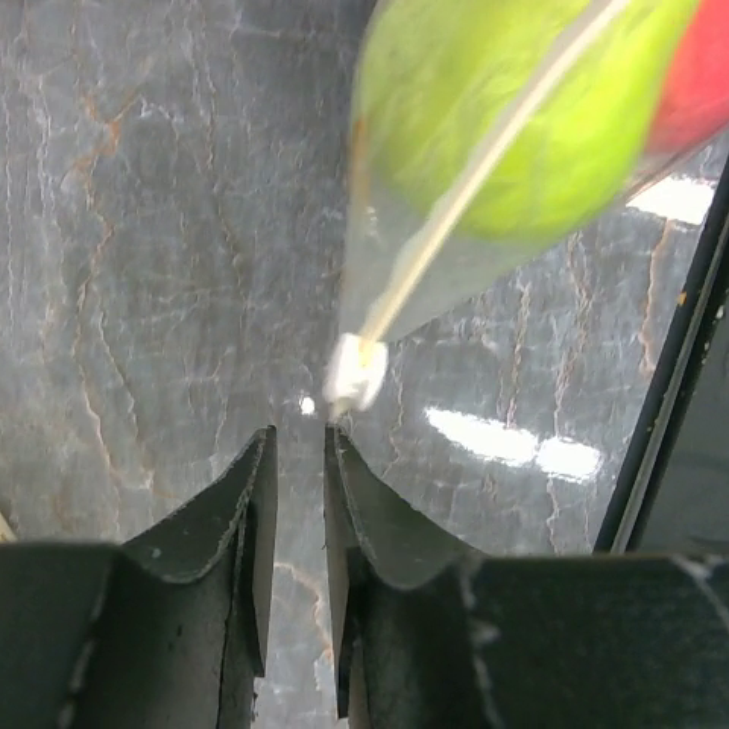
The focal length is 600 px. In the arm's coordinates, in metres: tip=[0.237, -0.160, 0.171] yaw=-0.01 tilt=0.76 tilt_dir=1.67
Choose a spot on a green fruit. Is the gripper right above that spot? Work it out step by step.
Green fruit: at (444, 64)
Going straight down, the gripper lands at: (335, 363)
Offset right in the picture ≈ 0.034 m
Offset up in the picture ≈ 0.089 m
Picture right, in the arm's axes = (cos(yaw), sin(yaw)) = (cos(-0.01), sin(-0.01)) = (1.000, -0.010)
Picture up, in the arm's axes = (-sin(yaw), cos(yaw)) = (0.010, 1.000)
Move = offset right * picture right + offset up * picture up = 0.034 * (1.000, -0.010) + 0.089 * (0.010, 1.000) = (0.035, 0.089) m
Target = tip + move = (0.237, -0.160) + (0.035, 0.089) = (0.272, -0.071) m
Distance to move = sqrt(0.035^2 + 0.089^2) = 0.096 m
Lined up (within 0.02 m)? 0.096 >= 0.02, so no
